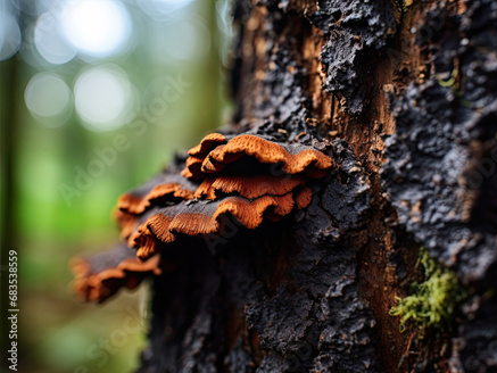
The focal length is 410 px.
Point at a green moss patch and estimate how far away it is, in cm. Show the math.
Position in the image: (430, 296)
Edge pixels: (402, 331), (447, 268)
Size in the image = sqrt((447 - 402)**2 + (331 - 268)**2) = 77 px
Real size ~ 3.8 cm
Distance from the camera = focal length * real size / size in the image = 410 * 3.8 / 77 = 20.2 cm
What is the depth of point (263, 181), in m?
0.222
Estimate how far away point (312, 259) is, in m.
0.231
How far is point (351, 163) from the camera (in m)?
0.224
